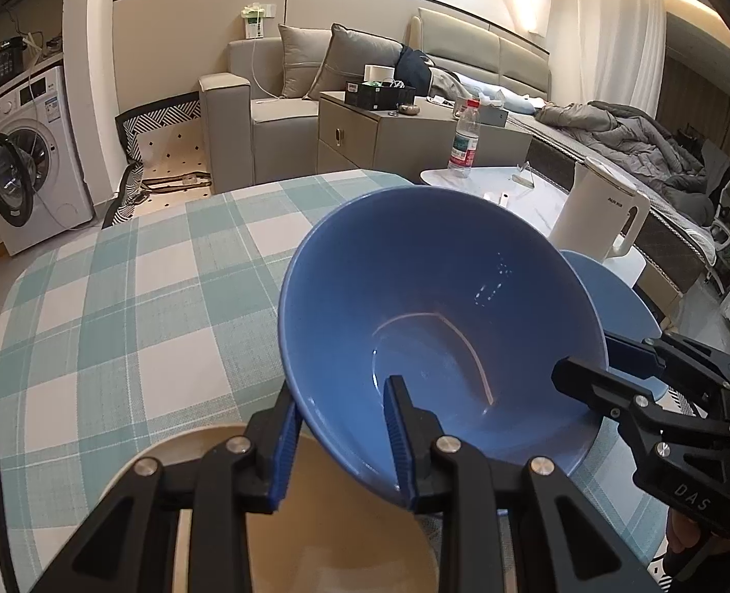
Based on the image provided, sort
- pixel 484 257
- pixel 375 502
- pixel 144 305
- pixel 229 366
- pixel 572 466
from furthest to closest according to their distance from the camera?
pixel 144 305, pixel 229 366, pixel 484 257, pixel 375 502, pixel 572 466

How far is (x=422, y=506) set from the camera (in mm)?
65

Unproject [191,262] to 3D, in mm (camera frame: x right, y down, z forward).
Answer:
(-198, -41, 321)

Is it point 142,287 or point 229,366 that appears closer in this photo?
point 229,366

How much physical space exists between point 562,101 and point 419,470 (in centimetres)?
379.8

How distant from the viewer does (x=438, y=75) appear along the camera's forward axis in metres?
1.348

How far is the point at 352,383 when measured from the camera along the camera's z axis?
159 mm

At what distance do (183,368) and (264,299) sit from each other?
0.104m

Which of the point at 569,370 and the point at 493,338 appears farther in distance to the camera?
the point at 493,338

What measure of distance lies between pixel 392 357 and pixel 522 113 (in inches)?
98.23

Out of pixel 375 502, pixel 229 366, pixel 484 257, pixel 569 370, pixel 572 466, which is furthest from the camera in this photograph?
pixel 229 366

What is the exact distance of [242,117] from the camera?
3.441ft

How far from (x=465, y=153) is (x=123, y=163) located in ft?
5.922

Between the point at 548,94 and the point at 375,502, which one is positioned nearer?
the point at 375,502

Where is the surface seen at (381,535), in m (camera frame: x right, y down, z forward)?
(0.012, 0.142, 0.148)

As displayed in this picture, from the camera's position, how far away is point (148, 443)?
0.577 feet

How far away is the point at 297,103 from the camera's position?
1.352 metres

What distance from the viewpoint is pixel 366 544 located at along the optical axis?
0.476 feet

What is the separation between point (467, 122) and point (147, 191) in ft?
5.076

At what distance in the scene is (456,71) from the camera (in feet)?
6.241

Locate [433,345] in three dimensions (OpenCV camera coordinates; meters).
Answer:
(0.045, 0.032, 0.199)

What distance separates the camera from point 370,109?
762mm

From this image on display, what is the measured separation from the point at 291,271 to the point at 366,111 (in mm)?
812
